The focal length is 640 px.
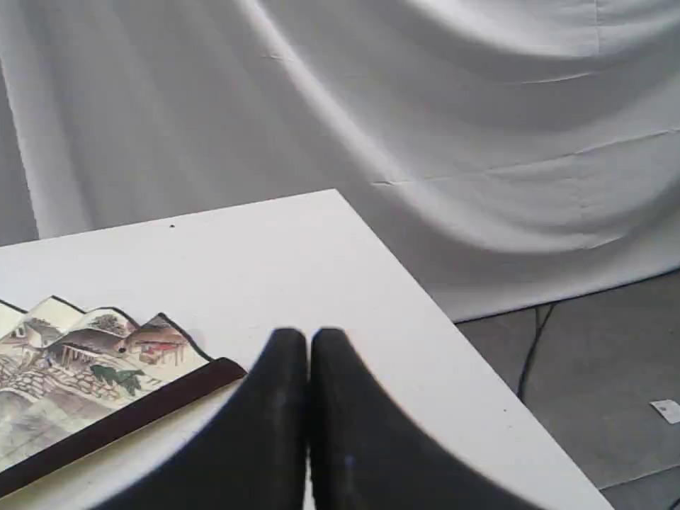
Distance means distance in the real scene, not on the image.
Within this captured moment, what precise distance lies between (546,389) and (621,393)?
0.551ft

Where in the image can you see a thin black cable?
(532, 350)

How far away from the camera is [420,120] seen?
4.466ft

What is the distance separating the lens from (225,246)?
60.6 cm

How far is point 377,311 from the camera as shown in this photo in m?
0.502

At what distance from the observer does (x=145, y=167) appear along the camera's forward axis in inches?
46.54

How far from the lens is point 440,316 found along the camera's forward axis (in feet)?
1.616

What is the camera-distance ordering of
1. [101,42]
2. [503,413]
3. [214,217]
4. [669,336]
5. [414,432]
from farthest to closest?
[669,336] > [101,42] > [214,217] > [503,413] > [414,432]

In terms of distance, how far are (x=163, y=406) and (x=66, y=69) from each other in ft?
2.863

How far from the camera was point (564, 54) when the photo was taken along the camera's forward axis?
4.629 ft

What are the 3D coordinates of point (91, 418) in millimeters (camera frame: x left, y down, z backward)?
(155, 102, -403)

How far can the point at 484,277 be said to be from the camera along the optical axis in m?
1.674

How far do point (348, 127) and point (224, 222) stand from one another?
2.279ft

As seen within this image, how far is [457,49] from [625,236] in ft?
2.538

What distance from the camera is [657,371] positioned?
1662 mm

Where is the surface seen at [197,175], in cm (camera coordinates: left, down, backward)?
(27.3, -15.2, -121.8)

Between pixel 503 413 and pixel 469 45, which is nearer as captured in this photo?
pixel 503 413

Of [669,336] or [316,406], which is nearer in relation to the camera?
[316,406]
